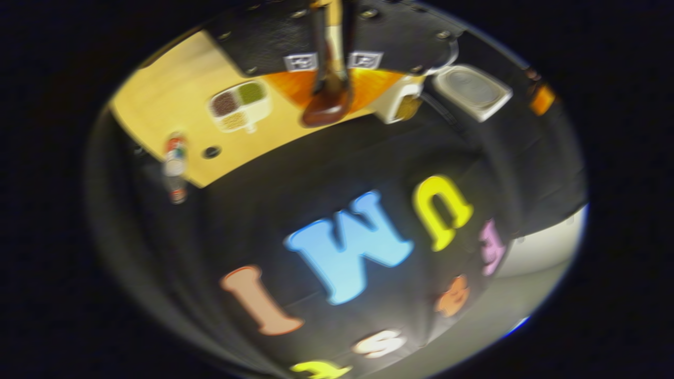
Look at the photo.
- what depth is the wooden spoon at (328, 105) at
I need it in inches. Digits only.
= 3.5
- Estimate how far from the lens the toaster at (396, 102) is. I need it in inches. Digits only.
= 18.3
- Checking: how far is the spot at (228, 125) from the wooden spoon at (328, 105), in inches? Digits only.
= 16.2
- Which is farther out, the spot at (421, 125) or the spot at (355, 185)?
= spot at (421, 125)
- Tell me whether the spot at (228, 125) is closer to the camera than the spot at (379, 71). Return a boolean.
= False
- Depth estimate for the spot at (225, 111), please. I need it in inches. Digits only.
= 12.4
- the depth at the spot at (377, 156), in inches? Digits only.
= 24.3
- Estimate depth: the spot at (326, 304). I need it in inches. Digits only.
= 15.1
